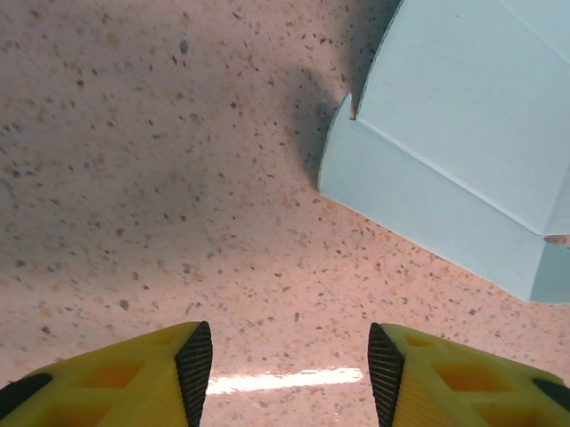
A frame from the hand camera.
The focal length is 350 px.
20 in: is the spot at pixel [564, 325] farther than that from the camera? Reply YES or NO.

NO

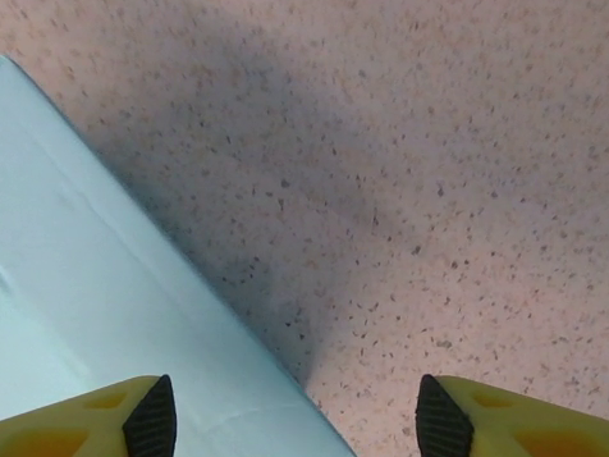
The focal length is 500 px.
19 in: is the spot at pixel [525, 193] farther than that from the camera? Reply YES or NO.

NO

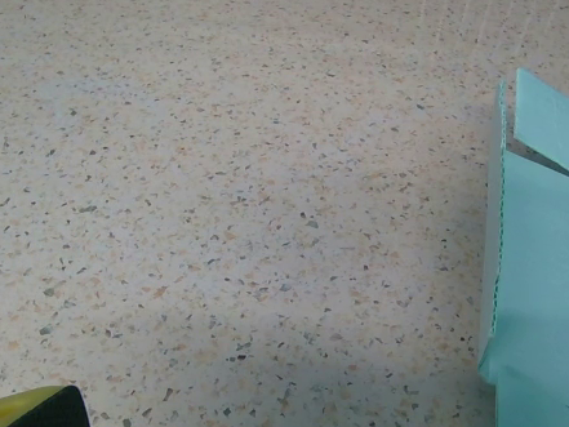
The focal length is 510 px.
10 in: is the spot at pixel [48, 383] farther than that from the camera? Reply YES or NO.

NO

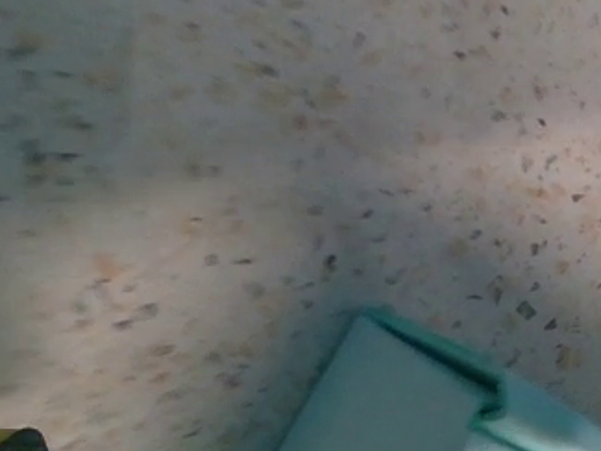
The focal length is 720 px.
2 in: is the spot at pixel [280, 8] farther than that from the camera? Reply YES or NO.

YES

